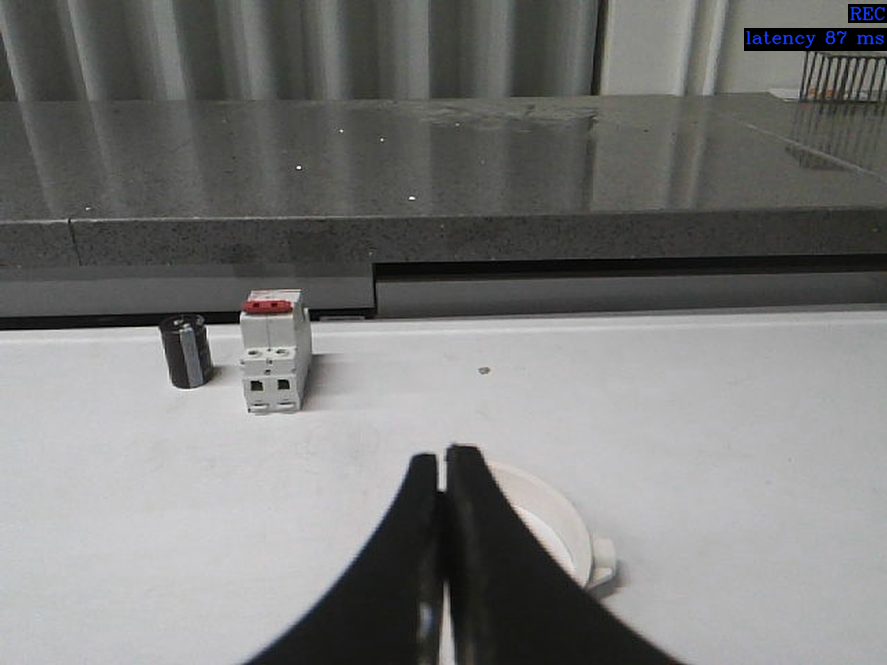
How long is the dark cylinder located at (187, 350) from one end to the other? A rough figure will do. Around 51 millimeters
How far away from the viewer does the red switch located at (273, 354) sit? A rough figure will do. Around 449 millimeters
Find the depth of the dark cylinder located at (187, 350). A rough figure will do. Around 480 millimeters
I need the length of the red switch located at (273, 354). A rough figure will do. Around 82 millimeters
